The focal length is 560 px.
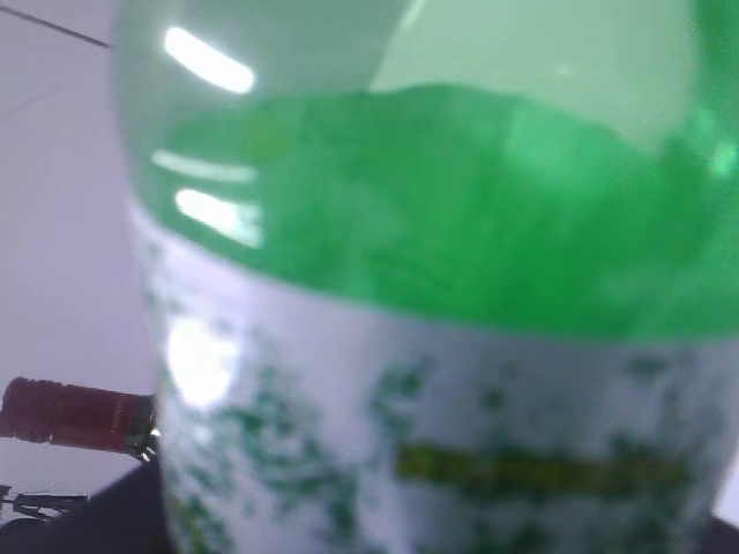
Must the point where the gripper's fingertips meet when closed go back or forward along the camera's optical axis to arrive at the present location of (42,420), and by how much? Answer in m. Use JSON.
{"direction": "forward", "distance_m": 0.167}

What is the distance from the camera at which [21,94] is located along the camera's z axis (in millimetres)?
400

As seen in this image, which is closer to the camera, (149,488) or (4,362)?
(149,488)

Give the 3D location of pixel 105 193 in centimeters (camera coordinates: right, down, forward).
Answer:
(-20.6, -5.2, 43.9)

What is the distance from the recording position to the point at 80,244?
1.481 feet

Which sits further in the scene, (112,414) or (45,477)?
(45,477)

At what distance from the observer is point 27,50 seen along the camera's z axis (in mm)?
391

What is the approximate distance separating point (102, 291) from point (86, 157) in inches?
4.41

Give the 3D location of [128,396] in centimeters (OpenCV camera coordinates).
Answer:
(-13.3, 7.3, 31.0)

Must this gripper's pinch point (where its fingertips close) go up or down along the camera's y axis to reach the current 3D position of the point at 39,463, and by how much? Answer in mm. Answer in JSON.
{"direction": "down", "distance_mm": 153}

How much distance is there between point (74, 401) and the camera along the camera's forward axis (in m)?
0.295

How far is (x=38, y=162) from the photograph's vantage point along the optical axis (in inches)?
16.53

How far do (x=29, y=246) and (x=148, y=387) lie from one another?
0.157m

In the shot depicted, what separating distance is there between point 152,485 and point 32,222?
1.419 feet

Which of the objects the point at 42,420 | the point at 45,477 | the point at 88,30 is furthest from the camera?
the point at 45,477

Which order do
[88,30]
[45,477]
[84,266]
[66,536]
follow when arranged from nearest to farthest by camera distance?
[66,536], [88,30], [84,266], [45,477]

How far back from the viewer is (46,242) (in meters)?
0.445

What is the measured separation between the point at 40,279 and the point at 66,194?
0.251 ft

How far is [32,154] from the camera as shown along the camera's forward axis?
417 millimetres

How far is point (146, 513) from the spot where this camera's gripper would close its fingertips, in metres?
0.060

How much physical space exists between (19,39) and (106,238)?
15.1 centimetres

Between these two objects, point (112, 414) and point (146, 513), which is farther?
point (112, 414)

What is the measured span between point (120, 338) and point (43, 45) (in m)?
0.237

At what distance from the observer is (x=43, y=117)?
0.408m

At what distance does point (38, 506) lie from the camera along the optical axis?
1.782ft

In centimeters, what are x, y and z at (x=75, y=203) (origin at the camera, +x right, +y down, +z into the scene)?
(-22.8, -4.4, 43.8)

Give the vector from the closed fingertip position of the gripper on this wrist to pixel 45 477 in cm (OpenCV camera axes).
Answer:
(-30.6, 16.8, 41.1)
